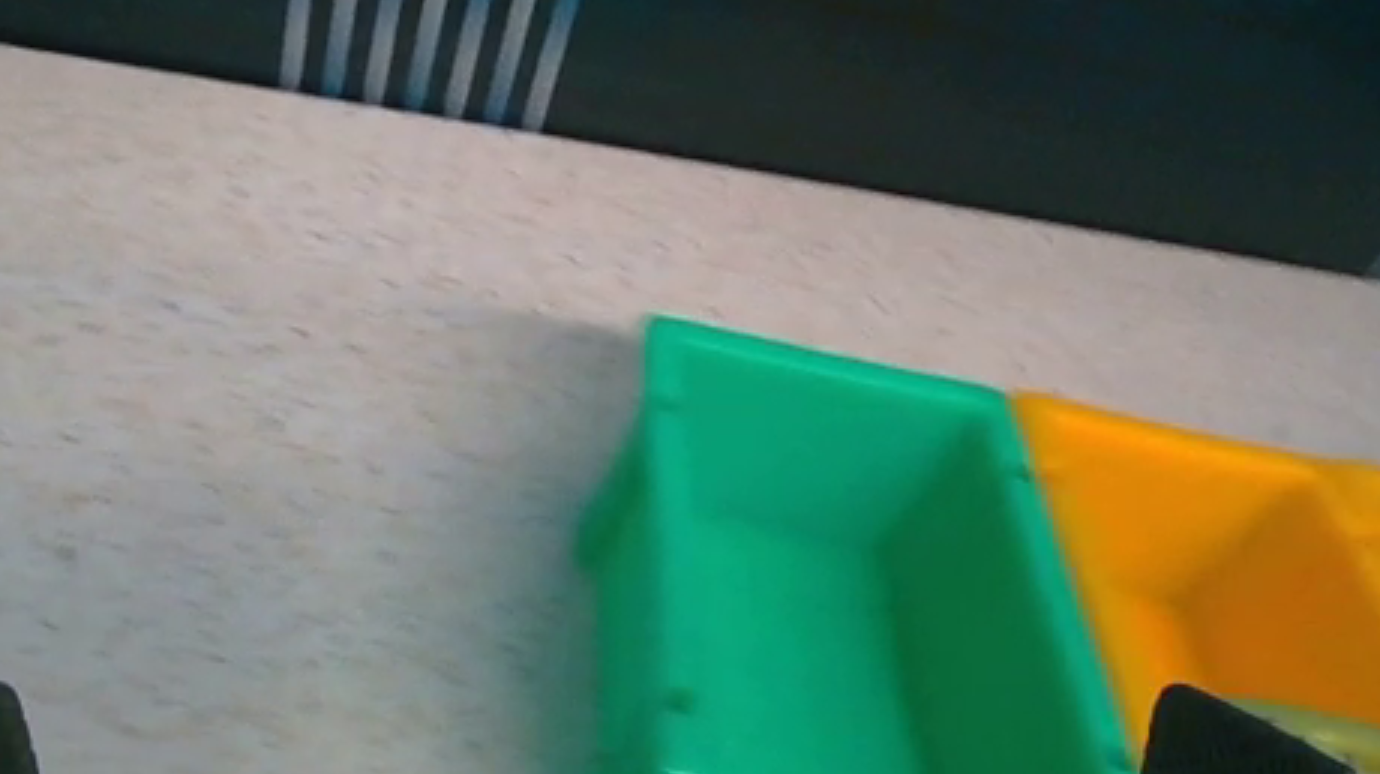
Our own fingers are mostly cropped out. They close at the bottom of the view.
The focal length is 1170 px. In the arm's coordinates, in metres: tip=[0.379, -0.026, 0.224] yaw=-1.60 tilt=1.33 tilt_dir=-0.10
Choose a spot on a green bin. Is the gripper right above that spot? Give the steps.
Green bin: at (859, 688)
Spot straight below the gripper: below the picture
Error right in the picture ≈ 0.148 m
Error up in the picture ≈ 0.152 m
Picture right, in the arm's axes = (cos(yaw), sin(yaw)) = (cos(-1.60), sin(-1.60)) = (-0.029, -1.000)
Picture up, in the arm's axes = (-sin(yaw), cos(yaw)) = (1.000, -0.029)
Move = error right × picture right + error up × picture up = 0.148 × (-0.029, -1.000) + 0.152 × (1.000, -0.029) = (0.148, -0.152) m
New position = tip + move = (0.379, -0.026) + (0.148, -0.152) = (0.527, -0.178) m
Distance to move = √(0.148² + (-0.152)²) = 0.212 m
Lined up (within 0.02 m)? 0.212 ≥ 0.02, so no
